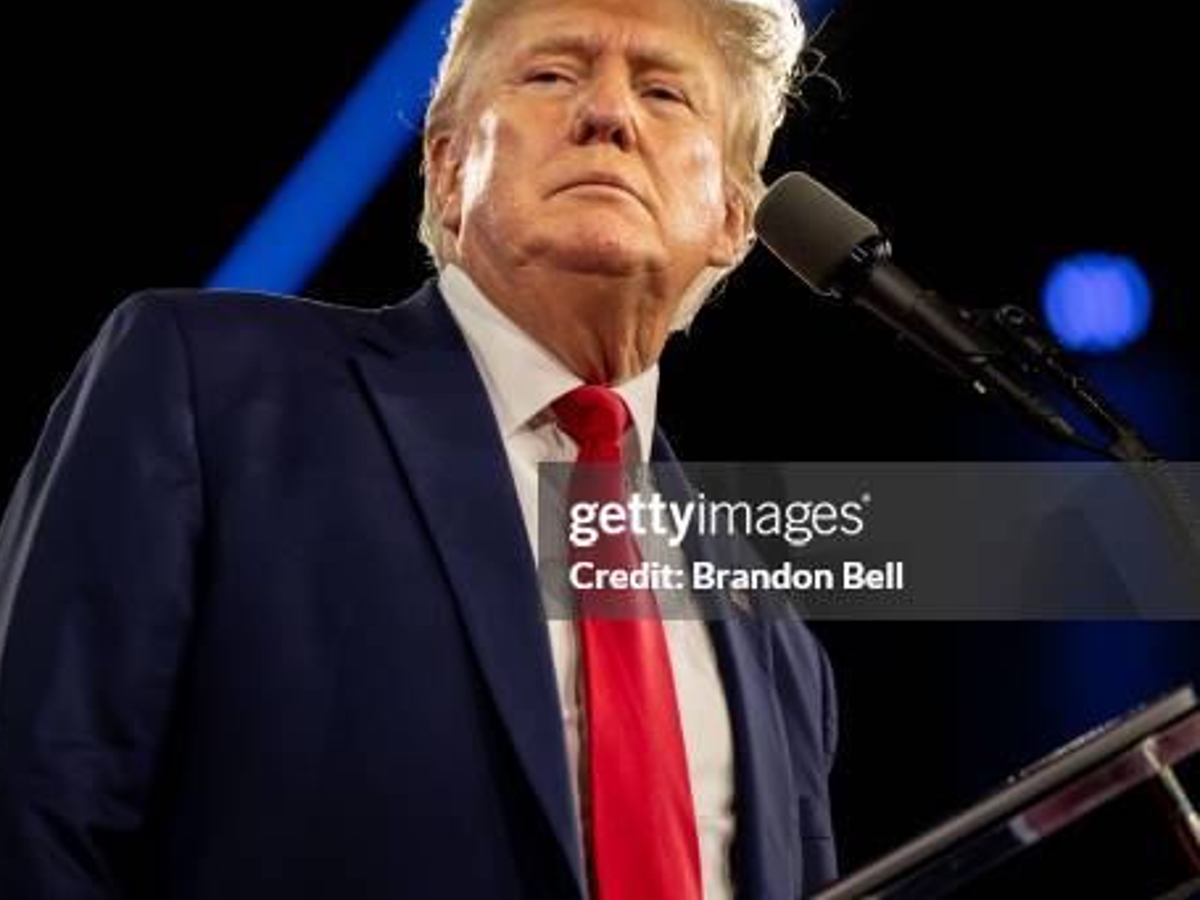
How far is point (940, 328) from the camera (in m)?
2.39
